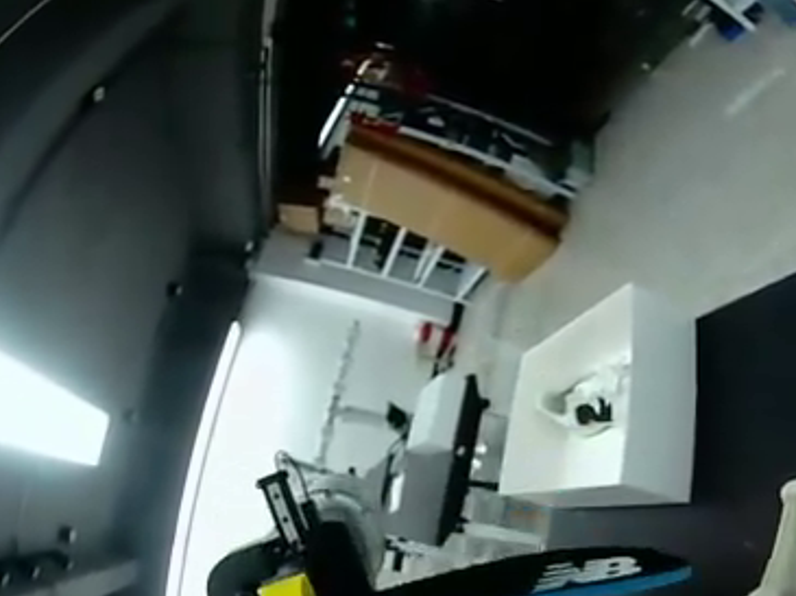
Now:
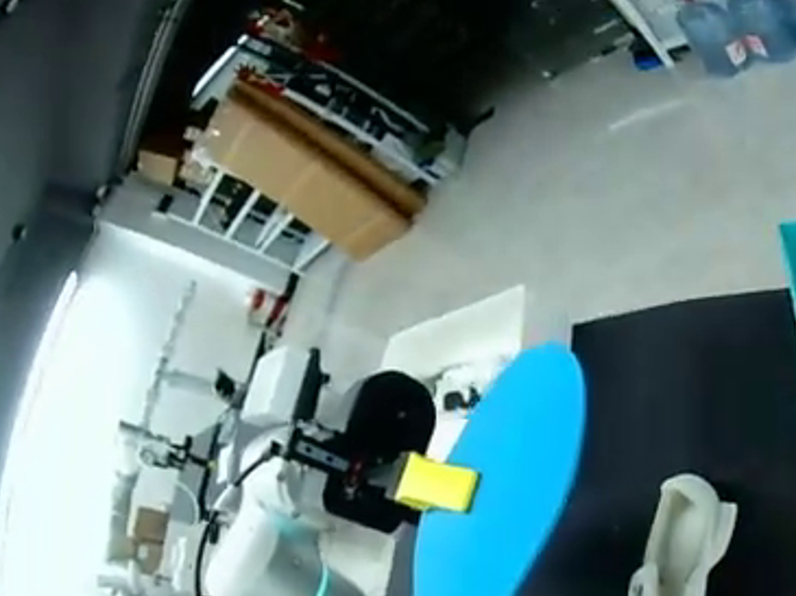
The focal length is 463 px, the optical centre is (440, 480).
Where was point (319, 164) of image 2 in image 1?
[454, 194]
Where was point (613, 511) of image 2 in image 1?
[742, 528]
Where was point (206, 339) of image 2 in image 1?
[376, 375]
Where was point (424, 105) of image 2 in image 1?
[538, 120]
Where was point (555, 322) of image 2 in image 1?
[672, 318]
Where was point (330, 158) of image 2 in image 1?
[463, 186]
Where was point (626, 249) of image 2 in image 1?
[763, 234]
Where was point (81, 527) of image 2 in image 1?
hidden
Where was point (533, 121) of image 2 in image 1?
[646, 116]
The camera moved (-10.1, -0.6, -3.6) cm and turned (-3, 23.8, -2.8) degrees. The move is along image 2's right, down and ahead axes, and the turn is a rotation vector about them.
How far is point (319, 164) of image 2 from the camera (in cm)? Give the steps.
Same point in image 1: (454, 194)
Lens distortion: too large to triangulate
Depth by eye ≈ 265.2 cm
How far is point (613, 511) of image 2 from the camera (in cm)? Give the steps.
Same point in image 1: (742, 528)
Lens distortion: too large to triangulate
Depth by eye ≈ 64.4 cm
